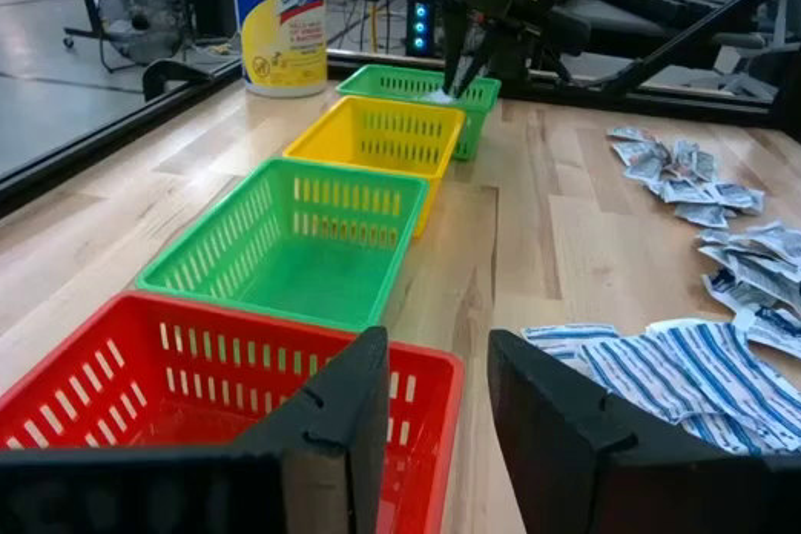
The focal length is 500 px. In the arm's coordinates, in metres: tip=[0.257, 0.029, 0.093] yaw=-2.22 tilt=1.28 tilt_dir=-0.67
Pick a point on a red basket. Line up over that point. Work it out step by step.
Red basket: pixel (172, 372)
Going straight down, the gripper lands at: (417, 514)
Gap right in the image ≈ -0.118 m
Gap up in the image ≈ 0.090 m
Image right, in the arm's axes = (cos(yaw), sin(yaw)) = (cos(-2.22), sin(-2.22)) = (-0.605, -0.797)
Image up, in the arm's axes = (-sin(yaw), cos(yaw)) = (0.797, -0.605)
Move = gap right * image right + gap up * image up = -0.118 * (-0.605, -0.797) + 0.090 * (0.797, -0.605) = (0.143, 0.040) m
Target = tip + move = (0.257, 0.029) + (0.143, 0.040) = (0.400, 0.069) m
Length of the move = sqrt(0.143^2 + 0.040^2) = 0.148 m
Already lined up (within 0.02 m)? 0.148 >= 0.02, so no
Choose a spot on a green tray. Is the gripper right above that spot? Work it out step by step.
Green tray: pixel (289, 255)
Going straight down, the gripper lands at: (417, 514)
Gap right in the image ≈ -0.084 m
Gap up in the image ≈ 0.223 m
Image right, in the arm's axes = (cos(yaw), sin(yaw)) = (cos(-2.22), sin(-2.22)) = (-0.605, -0.797)
Image up, in the arm's axes = (-sin(yaw), cos(yaw)) = (0.797, -0.605)
Move = gap right * image right + gap up * image up = -0.084 * (-0.605, -0.797) + 0.223 * (0.797, -0.605) = (0.229, -0.068) m
Target = tip + move = (0.257, 0.029) + (0.229, -0.068) = (0.486, -0.039) m
Length of the move = sqrt(0.229^2 + (-0.068)^2) = 0.239 m
Lined up (within 0.02 m)? 0.239 >= 0.02, so no
